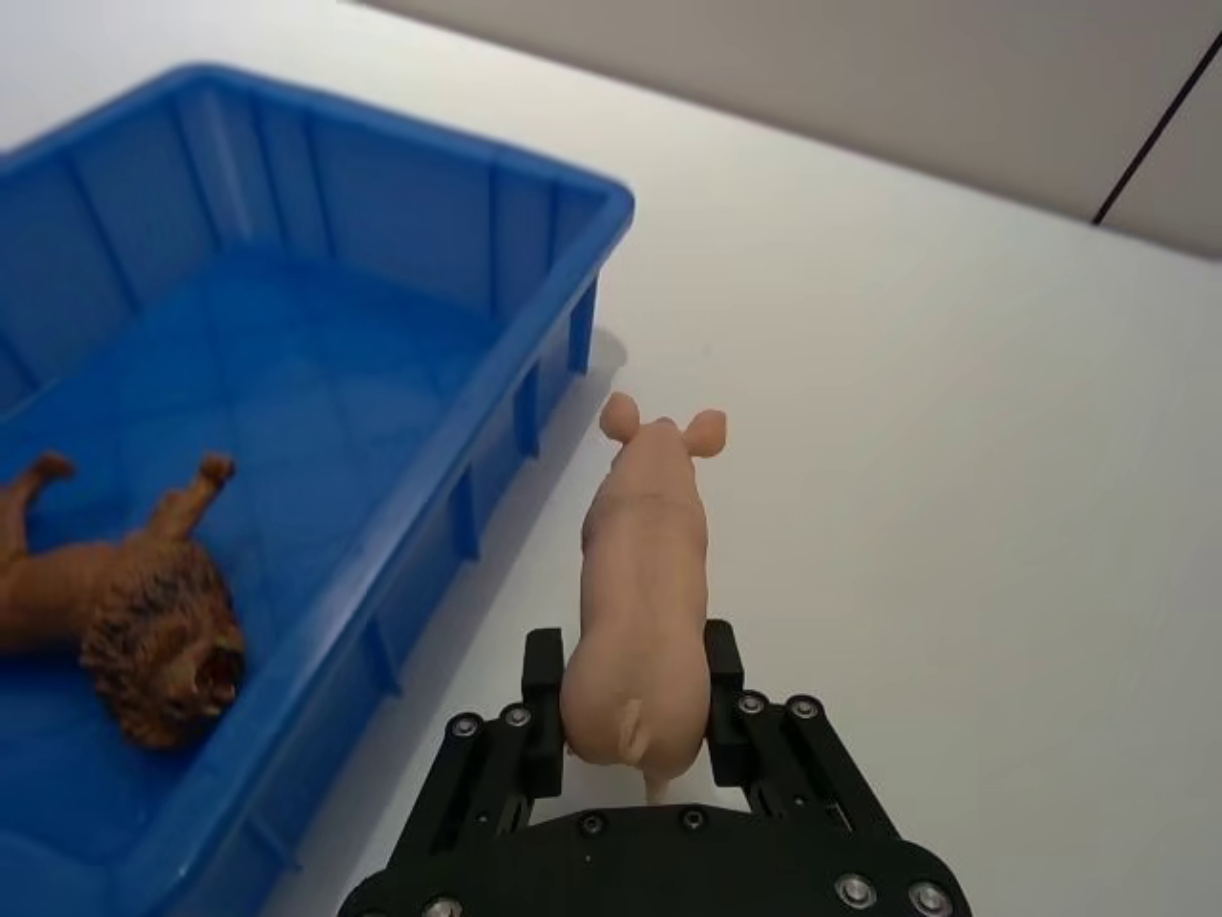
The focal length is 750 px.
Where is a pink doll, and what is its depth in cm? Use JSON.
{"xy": [640, 554], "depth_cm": 16.4}
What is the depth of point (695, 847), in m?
0.105
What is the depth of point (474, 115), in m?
0.431
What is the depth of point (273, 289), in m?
0.306
